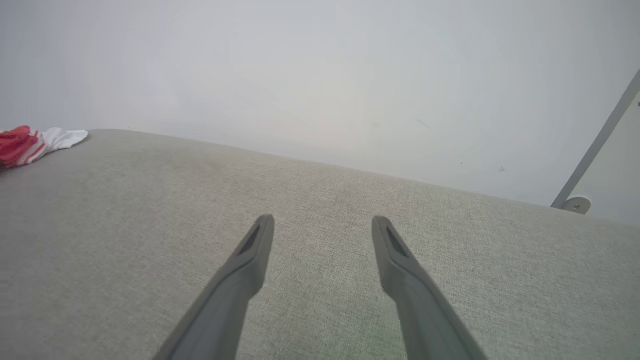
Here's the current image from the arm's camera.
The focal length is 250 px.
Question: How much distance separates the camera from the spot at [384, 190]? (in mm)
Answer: 285 mm

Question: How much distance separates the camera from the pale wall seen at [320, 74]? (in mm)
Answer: 430 mm

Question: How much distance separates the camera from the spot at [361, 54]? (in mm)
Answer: 390 mm

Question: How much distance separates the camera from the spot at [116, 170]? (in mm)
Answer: 322 mm

